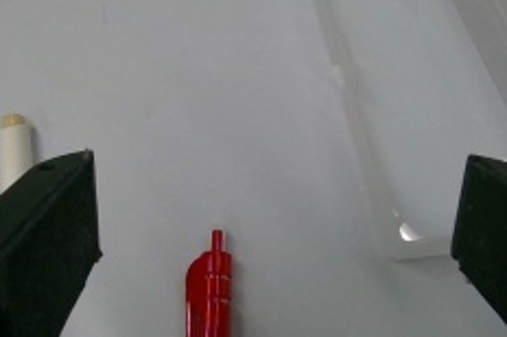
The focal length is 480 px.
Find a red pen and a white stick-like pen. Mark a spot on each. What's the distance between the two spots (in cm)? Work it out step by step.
Red pen: at (208, 283), depth ≈ 16.0 cm
White stick-like pen: at (16, 143), depth ≈ 19.4 cm
Difference in the image plane ≈ 9.3 cm
Depth difference = 19.4 − 16.0 = 3.4 cm
Distance = √(difference in the image plane² + depth difference²) = √(9.3² + 3.4²) = 9.9 cm
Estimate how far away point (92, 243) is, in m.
0.094
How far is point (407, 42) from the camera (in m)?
0.220
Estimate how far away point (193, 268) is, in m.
0.166
